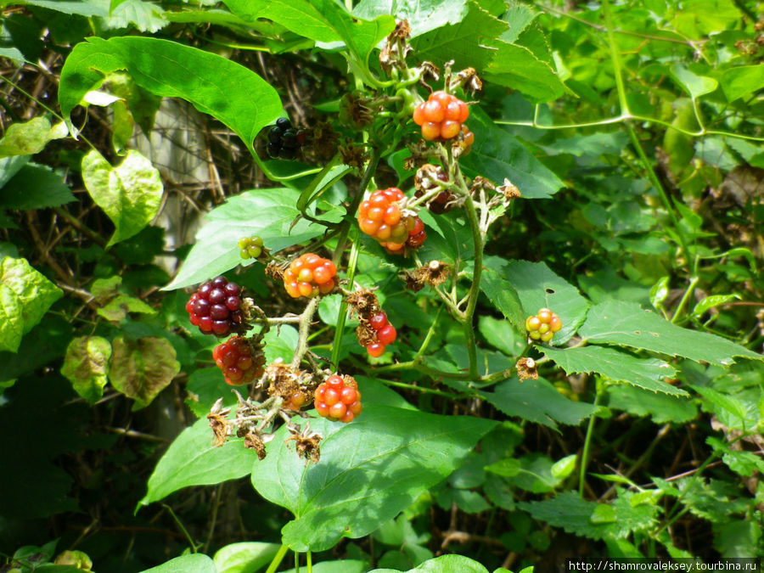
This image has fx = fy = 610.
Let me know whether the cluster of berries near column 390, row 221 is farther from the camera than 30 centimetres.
no
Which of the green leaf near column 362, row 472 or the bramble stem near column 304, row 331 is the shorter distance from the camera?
the bramble stem
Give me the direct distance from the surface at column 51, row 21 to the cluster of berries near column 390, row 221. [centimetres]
about 18 centimetres
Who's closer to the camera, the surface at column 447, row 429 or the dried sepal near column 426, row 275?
the dried sepal near column 426, row 275
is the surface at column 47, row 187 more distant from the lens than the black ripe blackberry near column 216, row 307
yes
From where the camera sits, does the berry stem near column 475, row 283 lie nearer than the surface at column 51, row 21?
yes
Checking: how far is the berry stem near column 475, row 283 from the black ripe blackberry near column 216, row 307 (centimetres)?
about 6 centimetres
